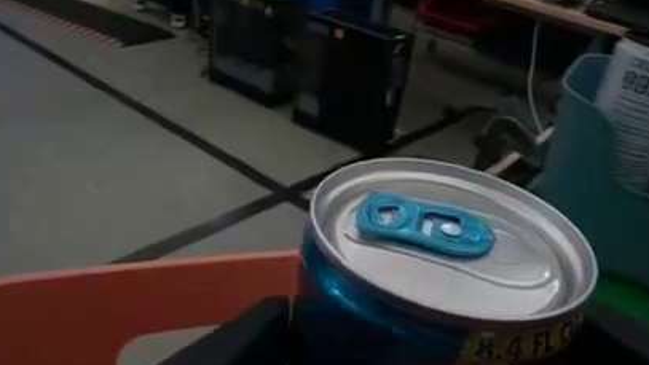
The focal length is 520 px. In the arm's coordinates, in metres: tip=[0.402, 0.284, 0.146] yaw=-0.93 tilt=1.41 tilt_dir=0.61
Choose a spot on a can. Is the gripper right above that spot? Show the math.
Can: pixel (434, 282)
Spot straight below the gripper: (418, 319)
Offset right in the picture: about -0.003 m
Offset up in the picture: about -0.016 m (measured in the arm's xy plane; from this camera angle, the point appears above the landing spot)
Picture right, in the arm's axes = (cos(yaw), sin(yaw)) = (cos(-0.93), sin(-0.93)) = (0.598, -0.802)
Picture up, in the arm's axes = (-sin(yaw), cos(yaw)) = (0.802, 0.598)
Move = offset right * picture right + offset up * picture up = -0.003 * (0.598, -0.802) + (-0.016) * (0.802, 0.598) = (-0.015, -0.007) m
New position = tip + move = (0.402, 0.284) + (-0.015, -0.007) = (0.387, 0.277) m
Length of the move = sqrt((-0.015)^2 + (-0.007)^2) = 0.017 m
Lined up (within 0.02 m)? 0.017 < 0.02, so yes
